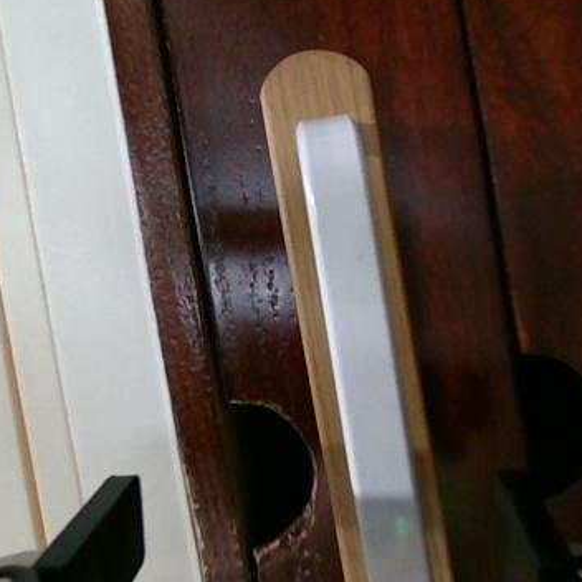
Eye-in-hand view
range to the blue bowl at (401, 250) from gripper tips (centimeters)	No blue bowl visible.
